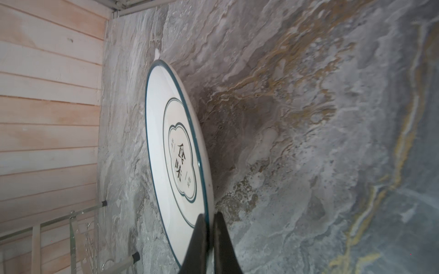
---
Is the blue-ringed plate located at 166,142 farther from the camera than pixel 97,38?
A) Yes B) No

B

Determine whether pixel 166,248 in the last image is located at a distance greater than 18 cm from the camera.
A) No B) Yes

B

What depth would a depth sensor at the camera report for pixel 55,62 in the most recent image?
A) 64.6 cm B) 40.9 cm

B

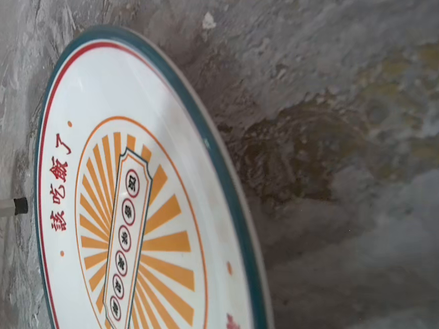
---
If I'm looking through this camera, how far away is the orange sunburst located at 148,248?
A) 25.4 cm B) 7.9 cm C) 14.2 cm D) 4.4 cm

C

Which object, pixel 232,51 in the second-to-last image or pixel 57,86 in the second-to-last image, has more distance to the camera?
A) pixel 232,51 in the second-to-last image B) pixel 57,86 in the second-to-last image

B

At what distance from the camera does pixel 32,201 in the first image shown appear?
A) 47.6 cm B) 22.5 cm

A

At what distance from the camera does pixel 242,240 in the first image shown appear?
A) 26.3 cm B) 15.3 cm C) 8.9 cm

B

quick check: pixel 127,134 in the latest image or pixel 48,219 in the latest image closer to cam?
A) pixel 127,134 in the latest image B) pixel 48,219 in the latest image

A

